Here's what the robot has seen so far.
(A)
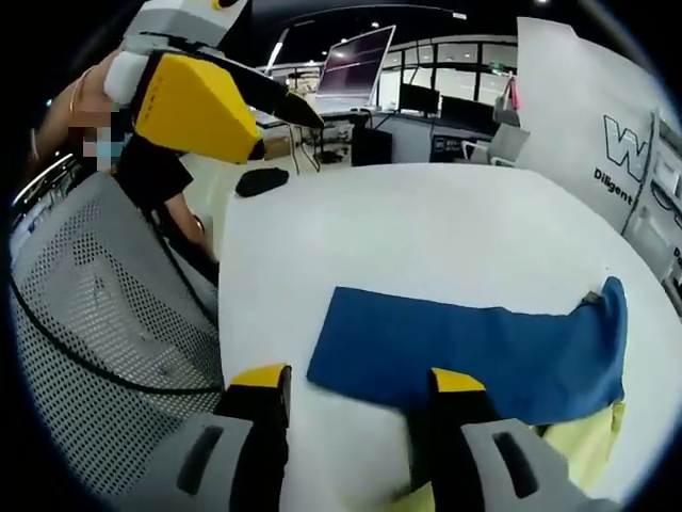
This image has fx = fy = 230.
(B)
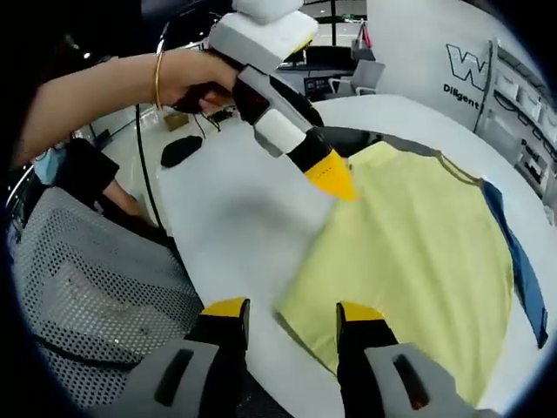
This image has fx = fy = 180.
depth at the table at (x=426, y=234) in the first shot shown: 10.3 inches
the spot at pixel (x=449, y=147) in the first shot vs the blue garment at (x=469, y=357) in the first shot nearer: the blue garment at (x=469, y=357) in the first shot
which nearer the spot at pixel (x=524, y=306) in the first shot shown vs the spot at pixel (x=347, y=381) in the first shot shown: the spot at pixel (x=347, y=381) in the first shot shown
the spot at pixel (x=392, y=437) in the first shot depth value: 4.1 inches
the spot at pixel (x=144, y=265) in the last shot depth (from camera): 5.3 inches
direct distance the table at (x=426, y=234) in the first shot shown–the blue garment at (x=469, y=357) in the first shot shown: 6.4 inches
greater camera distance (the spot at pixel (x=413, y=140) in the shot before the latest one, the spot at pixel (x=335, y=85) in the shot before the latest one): the spot at pixel (x=413, y=140) in the shot before the latest one
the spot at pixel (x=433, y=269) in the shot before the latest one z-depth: 8.4 inches
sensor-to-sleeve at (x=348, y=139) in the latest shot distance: 10.2 inches
